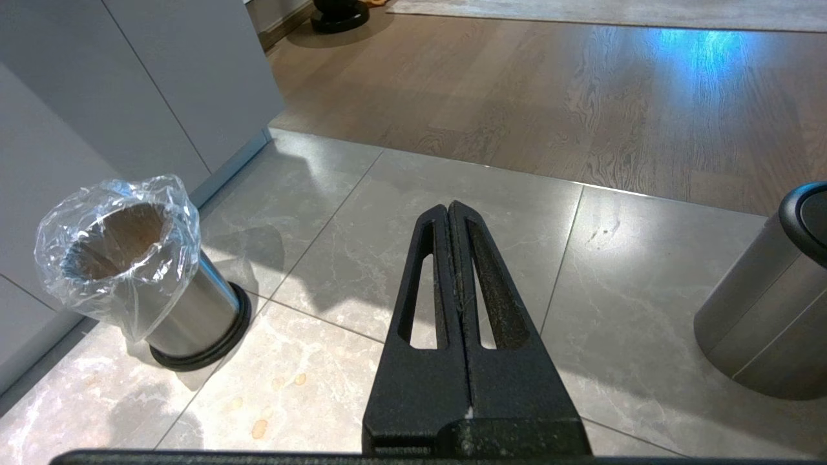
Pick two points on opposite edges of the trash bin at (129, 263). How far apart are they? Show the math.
Actual size: about 39.9 cm
Opposite edges: (86, 188), (191, 369)
Size in the image = sqrt((191 - 86)^2 + (369 - 188)^2) = 209 px
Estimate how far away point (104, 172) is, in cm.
87.8
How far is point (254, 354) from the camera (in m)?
0.859
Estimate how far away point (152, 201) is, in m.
0.773
